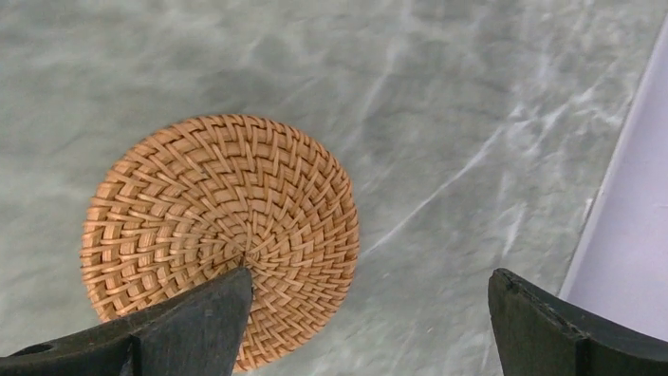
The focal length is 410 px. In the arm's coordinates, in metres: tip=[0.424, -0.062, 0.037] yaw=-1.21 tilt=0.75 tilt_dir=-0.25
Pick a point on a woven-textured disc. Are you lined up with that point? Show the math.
Woven-textured disc: at (224, 195)
Going straight down, the gripper lands at: (344, 258)
Offset right in the image ≈ -0.043 m
Offset up in the image ≈ 0.031 m
Image right, in the arm's axes = (cos(yaw), sin(yaw)) = (cos(-1.21), sin(-1.21)) = (0.353, -0.936)
Image up, in the arm's axes = (-sin(yaw), cos(yaw)) = (0.936, 0.353)
Move = offset right × image right + offset up × image up = -0.043 × (0.353, -0.936) + 0.031 × (0.936, 0.353) = (0.014, 0.051) m
New position = tip + move = (0.424, -0.062) + (0.014, 0.051) = (0.438, -0.011) m
Length of the move = √(0.014² + 0.051²) = 0.053 m
Lined up (within 0.02 m)? 0.053 ≥ 0.02, so no
